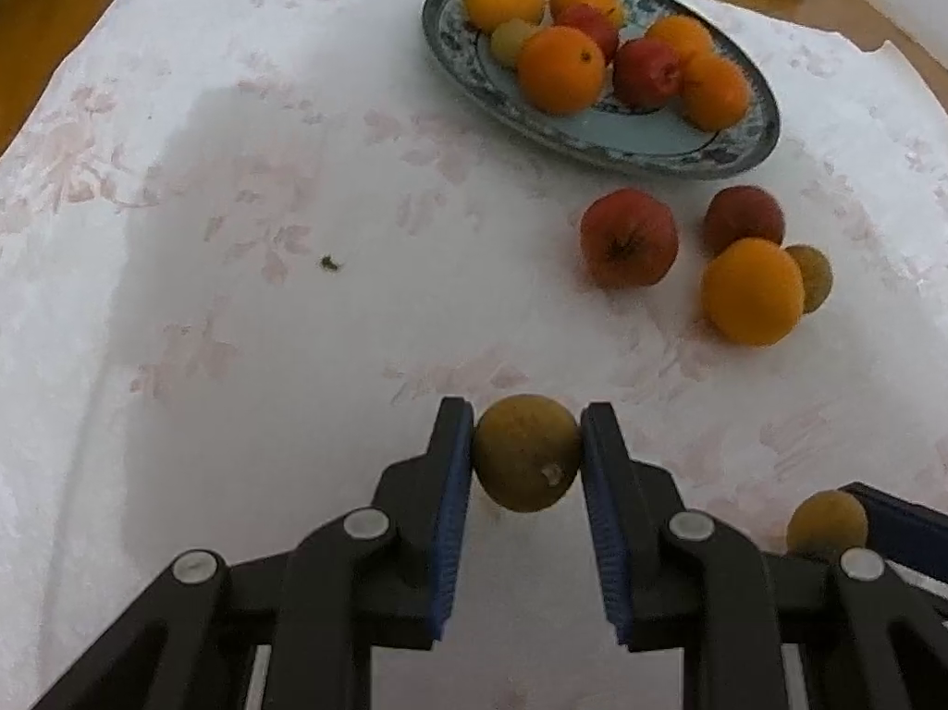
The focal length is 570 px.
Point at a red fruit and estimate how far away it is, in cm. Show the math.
Location: (628, 234)
Edges: (625, 188), (632, 285)
Span in pixels = √((632 − 625)² + (285 − 188)²) = 97 px
Actual span ≈ 3.0 cm
Depth = focal length × actual span / span in pixels = 570 × 3.0 / 97 = 17.6 cm
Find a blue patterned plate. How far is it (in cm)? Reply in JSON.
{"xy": [613, 138], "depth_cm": 22.6}
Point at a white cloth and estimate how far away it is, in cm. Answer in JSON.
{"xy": [145, 367], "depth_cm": 12.9}
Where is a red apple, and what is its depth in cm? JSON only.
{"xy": [592, 21], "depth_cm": 22.9}
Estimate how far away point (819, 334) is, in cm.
19.7
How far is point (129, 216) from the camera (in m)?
0.154
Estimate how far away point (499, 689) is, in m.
0.106
